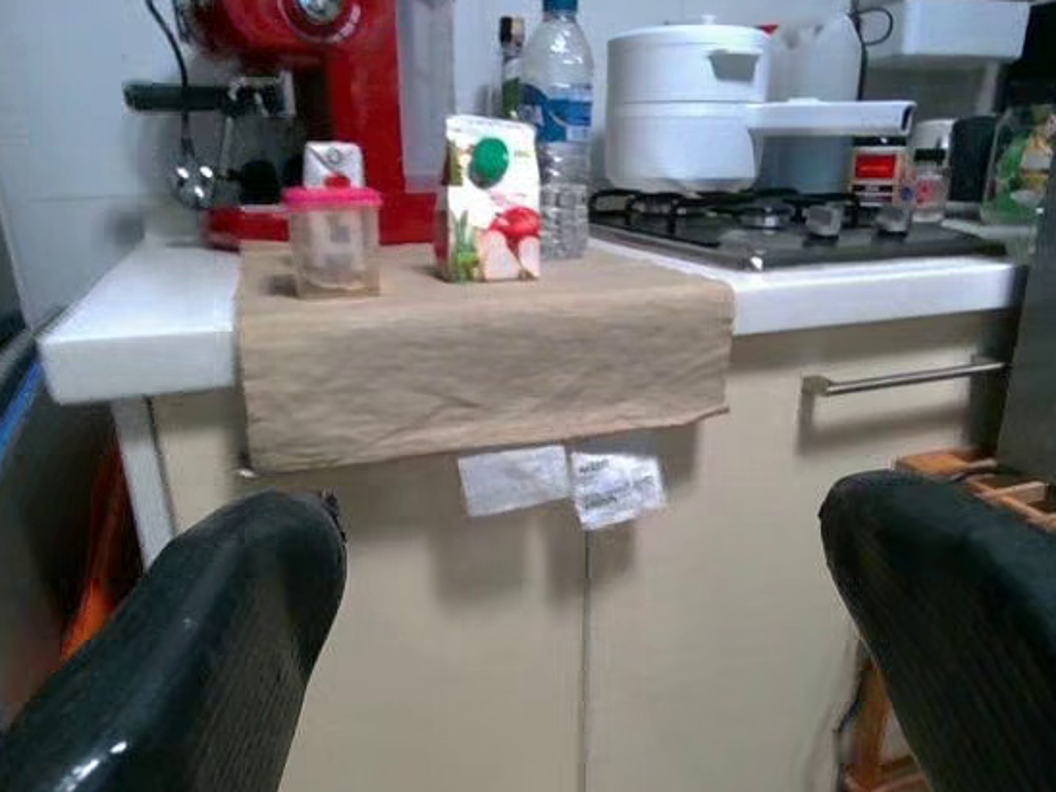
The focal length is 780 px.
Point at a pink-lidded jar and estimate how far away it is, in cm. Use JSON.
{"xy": [332, 241], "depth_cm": 48.1}
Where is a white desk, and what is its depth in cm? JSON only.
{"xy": [118, 338], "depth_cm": 41.6}
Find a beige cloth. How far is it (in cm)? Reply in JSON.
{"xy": [486, 347], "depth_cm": 47.5}
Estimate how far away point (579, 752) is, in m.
0.644
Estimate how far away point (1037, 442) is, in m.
0.609
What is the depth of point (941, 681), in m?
0.078
